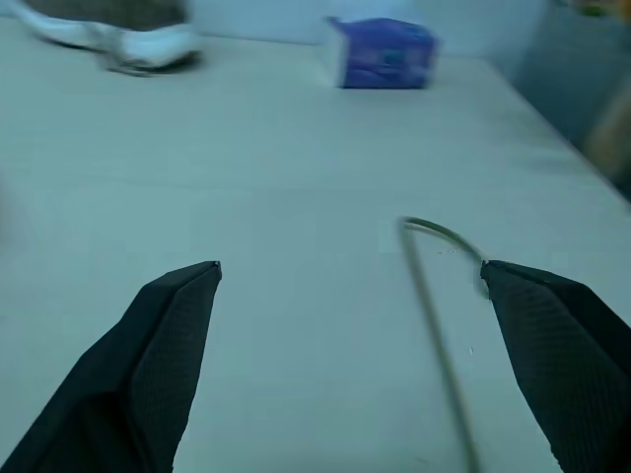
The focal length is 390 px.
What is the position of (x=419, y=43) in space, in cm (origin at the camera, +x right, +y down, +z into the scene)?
(13.3, -23.6, 47.1)

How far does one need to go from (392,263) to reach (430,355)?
0.069m

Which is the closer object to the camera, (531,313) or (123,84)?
(531,313)

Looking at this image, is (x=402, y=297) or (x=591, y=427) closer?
(x=591, y=427)

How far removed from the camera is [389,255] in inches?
9.96

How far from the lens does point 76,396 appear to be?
0.057 metres

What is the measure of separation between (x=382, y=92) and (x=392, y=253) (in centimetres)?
29.7

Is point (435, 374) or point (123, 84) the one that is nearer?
point (435, 374)

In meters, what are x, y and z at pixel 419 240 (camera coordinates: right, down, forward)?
(0.076, 0.003, 0.270)

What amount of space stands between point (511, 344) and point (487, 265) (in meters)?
0.021

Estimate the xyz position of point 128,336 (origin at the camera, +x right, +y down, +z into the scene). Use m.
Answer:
(-0.030, 0.017, 0.065)

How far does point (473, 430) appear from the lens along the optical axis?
6.46 inches

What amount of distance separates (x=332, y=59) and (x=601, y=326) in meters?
0.485

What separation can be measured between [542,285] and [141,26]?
50.4 cm

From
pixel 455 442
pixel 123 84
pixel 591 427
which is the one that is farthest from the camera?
pixel 123 84

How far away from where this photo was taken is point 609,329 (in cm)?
6.5

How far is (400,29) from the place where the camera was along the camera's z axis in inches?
18.44

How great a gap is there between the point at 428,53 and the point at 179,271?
48.9cm

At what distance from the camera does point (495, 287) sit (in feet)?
0.322

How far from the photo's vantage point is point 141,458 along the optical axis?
6.2cm

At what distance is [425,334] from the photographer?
205 millimetres

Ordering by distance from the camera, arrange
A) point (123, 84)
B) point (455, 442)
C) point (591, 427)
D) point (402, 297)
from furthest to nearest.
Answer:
1. point (123, 84)
2. point (402, 297)
3. point (455, 442)
4. point (591, 427)

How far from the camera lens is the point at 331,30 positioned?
0.491m
